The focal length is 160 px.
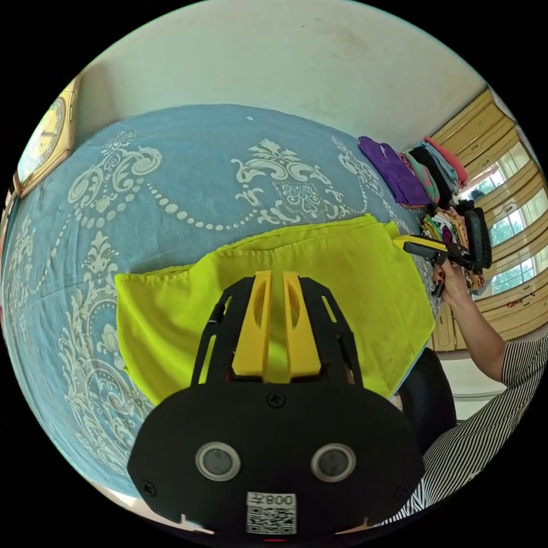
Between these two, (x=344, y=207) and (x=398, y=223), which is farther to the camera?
(x=398, y=223)

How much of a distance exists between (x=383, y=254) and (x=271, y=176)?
0.482m

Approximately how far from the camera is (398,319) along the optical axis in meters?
0.449

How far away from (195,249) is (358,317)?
44.8cm

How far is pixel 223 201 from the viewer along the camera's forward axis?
386 millimetres

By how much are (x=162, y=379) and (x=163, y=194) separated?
428 mm

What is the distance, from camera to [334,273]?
41.1cm

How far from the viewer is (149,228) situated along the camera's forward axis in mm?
300

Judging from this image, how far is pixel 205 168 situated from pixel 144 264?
332 millimetres

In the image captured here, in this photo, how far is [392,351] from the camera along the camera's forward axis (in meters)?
0.403

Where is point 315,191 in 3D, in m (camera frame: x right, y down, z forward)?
(0.147, -0.319, 0.528)

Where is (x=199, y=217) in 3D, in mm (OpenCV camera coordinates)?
(-187, -149, 352)

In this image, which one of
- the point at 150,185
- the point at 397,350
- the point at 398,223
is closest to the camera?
the point at 150,185

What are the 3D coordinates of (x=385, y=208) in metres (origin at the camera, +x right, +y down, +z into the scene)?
(0.605, -0.388, 0.710)

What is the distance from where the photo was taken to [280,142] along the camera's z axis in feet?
1.818

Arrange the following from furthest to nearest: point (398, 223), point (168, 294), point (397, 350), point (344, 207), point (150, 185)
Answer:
point (398, 223)
point (344, 207)
point (397, 350)
point (150, 185)
point (168, 294)

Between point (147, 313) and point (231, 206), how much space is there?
32.1cm

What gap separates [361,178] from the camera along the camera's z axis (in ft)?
2.339

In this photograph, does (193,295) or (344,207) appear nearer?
(193,295)

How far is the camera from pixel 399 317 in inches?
17.82

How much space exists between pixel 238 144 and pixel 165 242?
460mm

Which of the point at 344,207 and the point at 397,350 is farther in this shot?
the point at 344,207

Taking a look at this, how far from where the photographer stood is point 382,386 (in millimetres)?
347
